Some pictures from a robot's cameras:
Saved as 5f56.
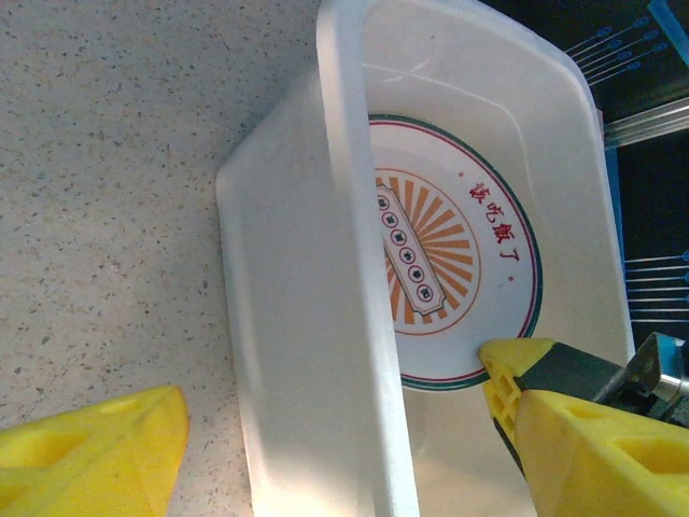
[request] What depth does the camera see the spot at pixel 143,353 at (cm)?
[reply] Approx. 25.9 cm
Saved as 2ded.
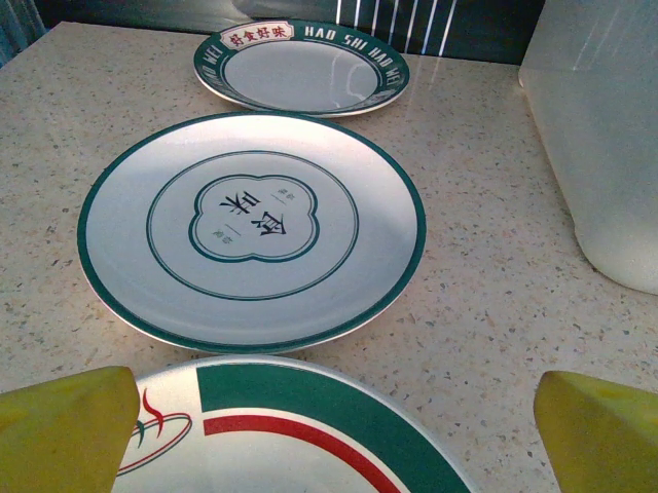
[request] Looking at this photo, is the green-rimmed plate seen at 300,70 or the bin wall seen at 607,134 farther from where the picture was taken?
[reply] The green-rimmed plate
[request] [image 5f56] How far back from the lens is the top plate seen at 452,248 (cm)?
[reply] Approx. 27.5 cm
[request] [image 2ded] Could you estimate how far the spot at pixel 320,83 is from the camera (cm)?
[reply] Approx. 34.3 cm
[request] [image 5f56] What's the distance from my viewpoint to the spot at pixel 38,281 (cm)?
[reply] Approx. 23.1 cm
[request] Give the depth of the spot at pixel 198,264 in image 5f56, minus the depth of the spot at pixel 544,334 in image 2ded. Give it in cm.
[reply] 9.0 cm
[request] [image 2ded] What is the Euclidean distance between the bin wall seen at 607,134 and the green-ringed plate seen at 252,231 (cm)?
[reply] Approx. 19.6 cm
